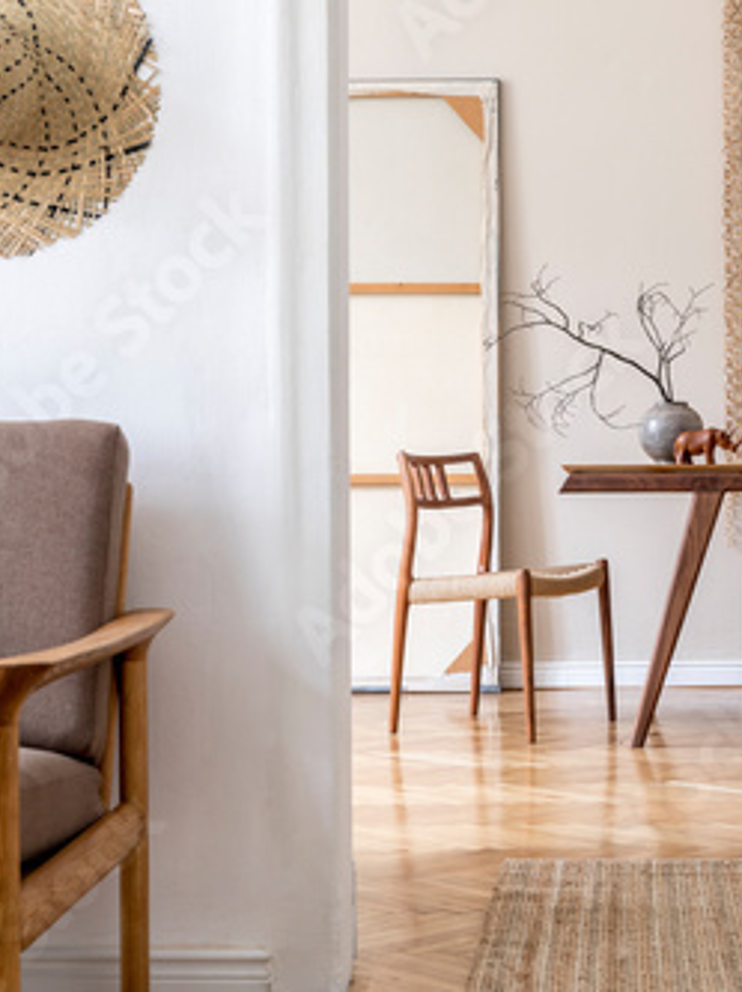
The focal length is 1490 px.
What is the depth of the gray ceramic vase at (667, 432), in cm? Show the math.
Edges: (688, 403), (645, 454)
True size: about 20.4 cm
Apparent size = sqrt((688 - 645)^2 + (454 - 403)^2) = 67 px
Depth = focal length * true size / apparent size = 1490 * 20.4 / 67 = 453.7 cm
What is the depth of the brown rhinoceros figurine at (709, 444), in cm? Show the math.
Edges: (673, 447), (736, 446)
True size: about 18.7 cm
Apparent size = sqrt((736 - 673)^2 + (447 - 446)^2) = 63 px
Depth = focal length * true size / apparent size = 1490 * 18.7 / 63 = 442.3 cm
